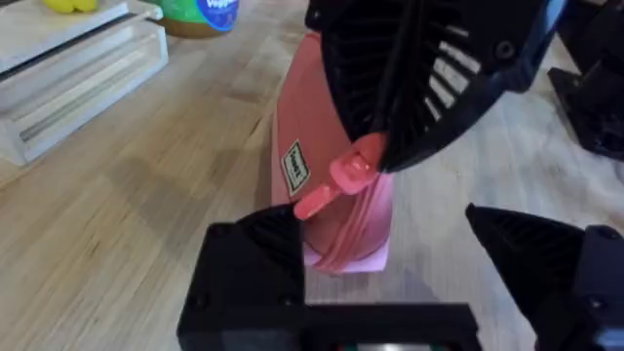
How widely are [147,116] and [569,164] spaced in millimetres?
432

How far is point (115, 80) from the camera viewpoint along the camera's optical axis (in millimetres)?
328

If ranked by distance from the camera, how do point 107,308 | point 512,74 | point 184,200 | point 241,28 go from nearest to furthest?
1. point 512,74
2. point 107,308
3. point 184,200
4. point 241,28

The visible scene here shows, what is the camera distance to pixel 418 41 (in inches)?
5.19

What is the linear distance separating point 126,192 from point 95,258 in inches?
2.14

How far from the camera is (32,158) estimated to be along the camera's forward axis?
0.886 feet

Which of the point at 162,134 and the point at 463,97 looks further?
the point at 162,134

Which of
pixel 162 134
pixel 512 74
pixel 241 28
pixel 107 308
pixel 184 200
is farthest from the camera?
pixel 241 28

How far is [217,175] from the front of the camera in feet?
0.954

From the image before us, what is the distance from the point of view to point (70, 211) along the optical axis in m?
0.250

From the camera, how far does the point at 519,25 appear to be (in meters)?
0.100

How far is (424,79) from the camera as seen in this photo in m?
0.135

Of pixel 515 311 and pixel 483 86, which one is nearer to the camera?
pixel 483 86

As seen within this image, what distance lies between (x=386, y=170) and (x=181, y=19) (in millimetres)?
370

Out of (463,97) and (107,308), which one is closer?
(463,97)

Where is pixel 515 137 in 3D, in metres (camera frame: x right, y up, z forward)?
(0.229, 0.046, 0.394)

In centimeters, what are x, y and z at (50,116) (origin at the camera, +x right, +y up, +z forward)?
(-20.4, 5.0, 28.0)

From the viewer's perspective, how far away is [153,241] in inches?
9.69

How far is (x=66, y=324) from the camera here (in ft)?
0.674

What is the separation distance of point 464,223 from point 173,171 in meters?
0.248

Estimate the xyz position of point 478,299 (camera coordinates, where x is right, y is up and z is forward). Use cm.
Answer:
(12.4, -8.9, 26.1)

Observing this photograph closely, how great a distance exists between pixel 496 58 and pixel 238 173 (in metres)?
0.225

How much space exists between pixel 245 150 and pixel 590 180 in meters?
0.356
